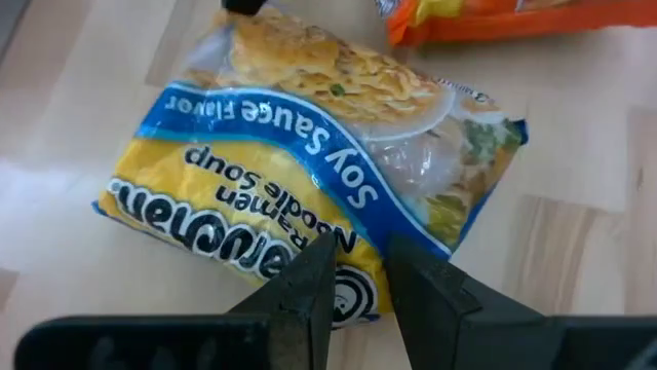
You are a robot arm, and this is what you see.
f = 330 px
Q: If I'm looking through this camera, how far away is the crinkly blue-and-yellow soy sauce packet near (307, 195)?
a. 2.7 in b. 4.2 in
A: b
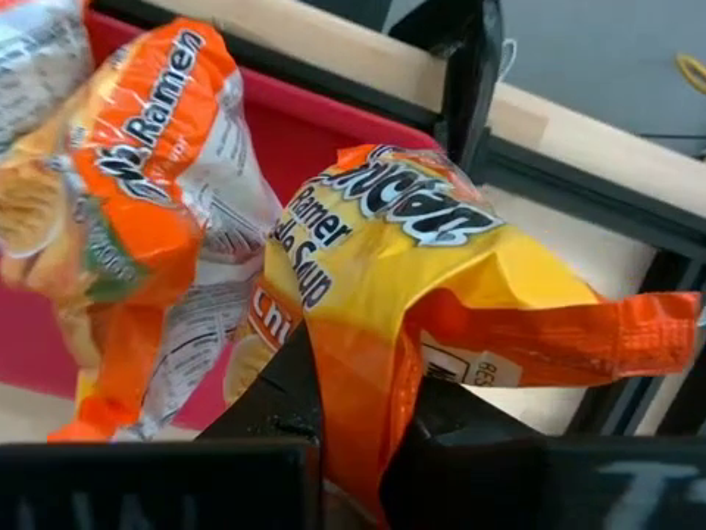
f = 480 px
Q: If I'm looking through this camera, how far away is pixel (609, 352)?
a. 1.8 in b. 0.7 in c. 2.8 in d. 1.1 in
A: c
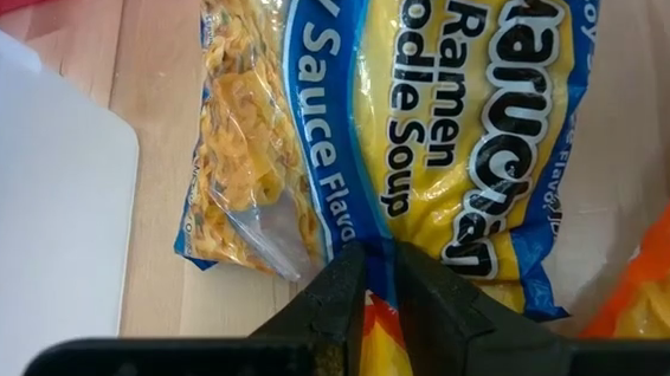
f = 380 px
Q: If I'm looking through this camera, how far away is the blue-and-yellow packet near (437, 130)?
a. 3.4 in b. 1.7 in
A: a
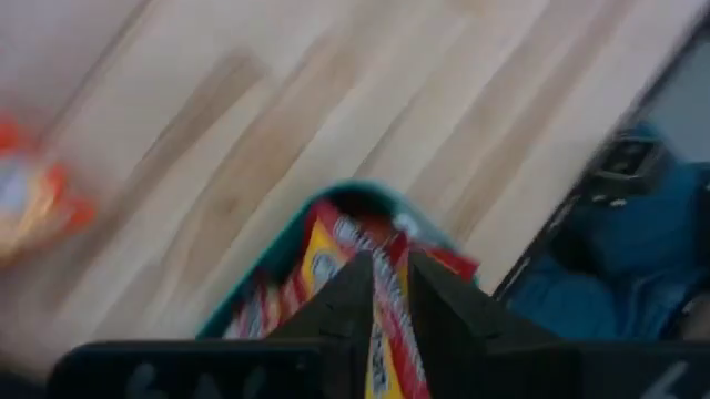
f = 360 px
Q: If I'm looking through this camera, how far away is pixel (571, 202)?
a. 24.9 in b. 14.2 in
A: b
